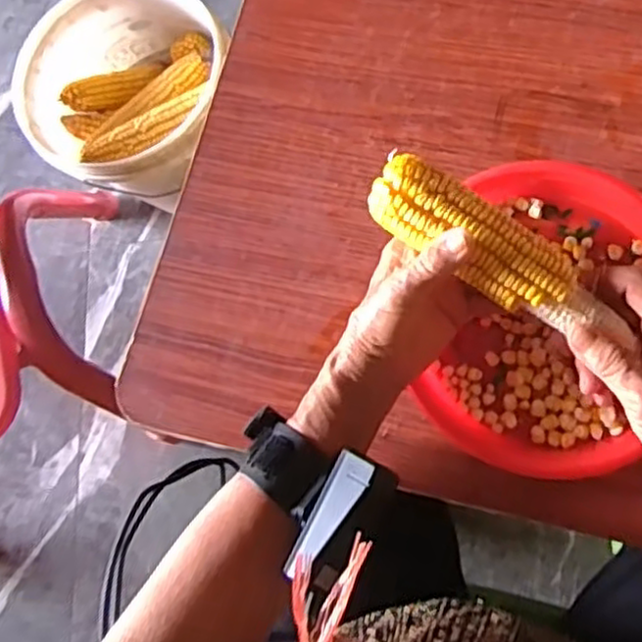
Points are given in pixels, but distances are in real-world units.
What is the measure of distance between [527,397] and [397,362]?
0.318 feet

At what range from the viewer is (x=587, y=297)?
0.407 m

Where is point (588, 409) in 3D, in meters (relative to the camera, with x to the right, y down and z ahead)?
(0.176, 0.054, 0.458)

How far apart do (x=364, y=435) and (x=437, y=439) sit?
0.070 m

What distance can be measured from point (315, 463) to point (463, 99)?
28.7cm

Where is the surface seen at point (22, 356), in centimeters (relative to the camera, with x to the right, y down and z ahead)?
(-28.9, 2.4, 75.5)

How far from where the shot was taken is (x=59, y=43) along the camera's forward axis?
0.860m

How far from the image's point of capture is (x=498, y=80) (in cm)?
51.1

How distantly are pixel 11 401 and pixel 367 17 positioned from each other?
1.613 feet

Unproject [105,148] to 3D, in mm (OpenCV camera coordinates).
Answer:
(-245, -206, 817)

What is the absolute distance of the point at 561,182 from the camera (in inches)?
18.73

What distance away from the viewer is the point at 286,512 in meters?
0.424

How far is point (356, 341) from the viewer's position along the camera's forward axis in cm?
43.4

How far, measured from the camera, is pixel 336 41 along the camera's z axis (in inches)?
21.39

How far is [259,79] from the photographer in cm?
55.3

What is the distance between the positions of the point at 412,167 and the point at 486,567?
641 mm

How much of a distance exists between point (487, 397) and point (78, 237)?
745 millimetres

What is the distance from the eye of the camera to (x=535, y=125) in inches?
19.75
